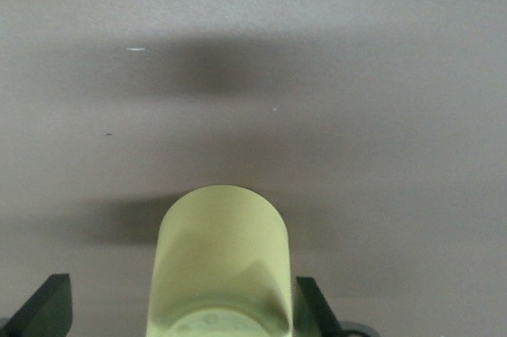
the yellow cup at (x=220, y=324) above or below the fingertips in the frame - Below
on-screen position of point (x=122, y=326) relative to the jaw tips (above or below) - Below
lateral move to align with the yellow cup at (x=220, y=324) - Right 1.3 centimeters
